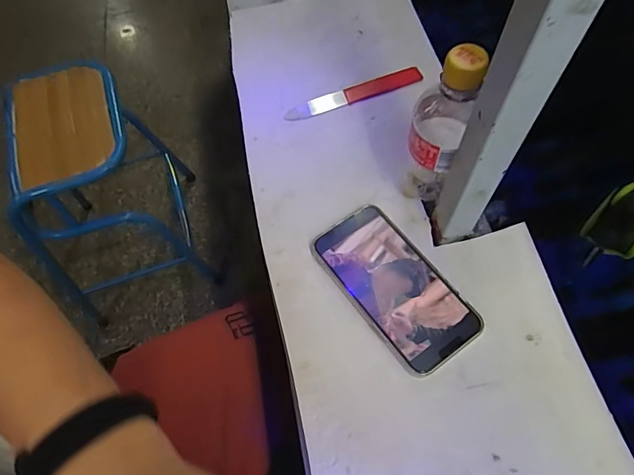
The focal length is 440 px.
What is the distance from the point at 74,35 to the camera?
1852 millimetres

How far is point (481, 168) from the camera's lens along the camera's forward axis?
0.332m

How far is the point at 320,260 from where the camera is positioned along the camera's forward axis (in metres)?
0.428

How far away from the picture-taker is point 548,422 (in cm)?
35.3

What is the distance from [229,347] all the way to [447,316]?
1.075ft

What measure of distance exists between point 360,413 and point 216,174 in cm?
109.9

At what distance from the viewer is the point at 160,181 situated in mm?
1405

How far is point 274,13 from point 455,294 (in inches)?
17.64

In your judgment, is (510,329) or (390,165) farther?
(390,165)

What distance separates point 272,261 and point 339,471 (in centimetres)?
19.5

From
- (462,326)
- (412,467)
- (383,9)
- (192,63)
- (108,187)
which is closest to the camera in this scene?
(412,467)

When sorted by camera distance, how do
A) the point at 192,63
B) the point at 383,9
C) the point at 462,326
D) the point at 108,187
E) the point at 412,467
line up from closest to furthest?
the point at 412,467
the point at 462,326
the point at 383,9
the point at 108,187
the point at 192,63

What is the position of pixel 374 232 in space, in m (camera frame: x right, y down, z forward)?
(0.056, -0.004, 0.430)

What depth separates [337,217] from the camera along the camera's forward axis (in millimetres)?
444

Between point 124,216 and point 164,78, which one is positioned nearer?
point 124,216

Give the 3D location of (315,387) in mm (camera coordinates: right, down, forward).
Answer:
(-2, 131, 376)

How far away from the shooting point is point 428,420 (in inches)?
14.10

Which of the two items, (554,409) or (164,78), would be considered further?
(164,78)

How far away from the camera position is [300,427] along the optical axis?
14.25 inches

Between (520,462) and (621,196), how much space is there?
0.285m

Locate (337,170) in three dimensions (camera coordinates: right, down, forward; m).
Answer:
(0.021, -0.071, 0.481)

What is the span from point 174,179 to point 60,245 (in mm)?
407

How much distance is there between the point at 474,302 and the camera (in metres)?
0.397
